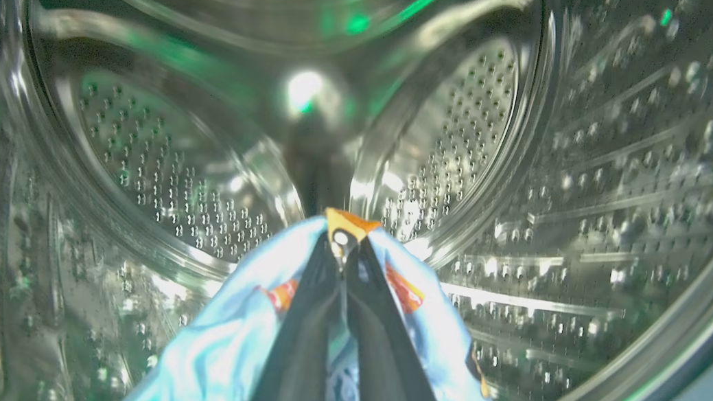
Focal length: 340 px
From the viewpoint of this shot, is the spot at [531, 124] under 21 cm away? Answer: no
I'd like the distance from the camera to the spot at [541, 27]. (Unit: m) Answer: around 0.317 m
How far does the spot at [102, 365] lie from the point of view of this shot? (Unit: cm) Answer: around 27.9 cm
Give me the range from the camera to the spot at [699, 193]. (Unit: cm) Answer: around 21.5 cm
